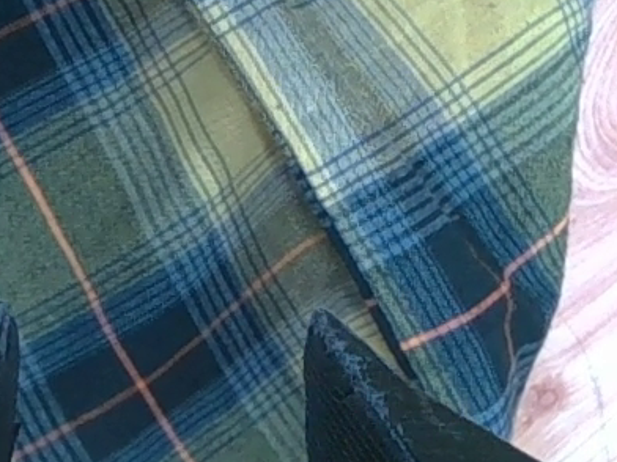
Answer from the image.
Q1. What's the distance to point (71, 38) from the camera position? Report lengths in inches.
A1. About 10.4 in from the camera.

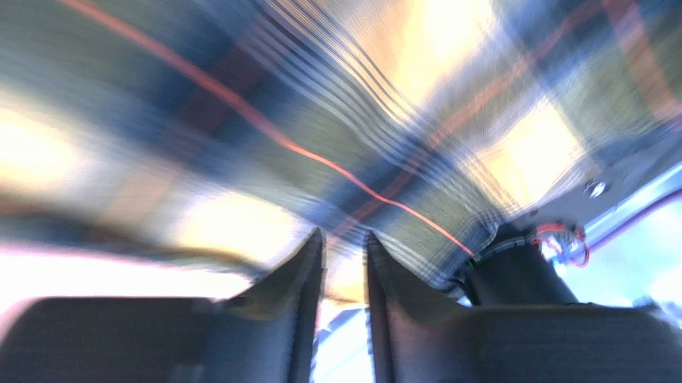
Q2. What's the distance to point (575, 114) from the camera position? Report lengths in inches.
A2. About 7.6 in from the camera.

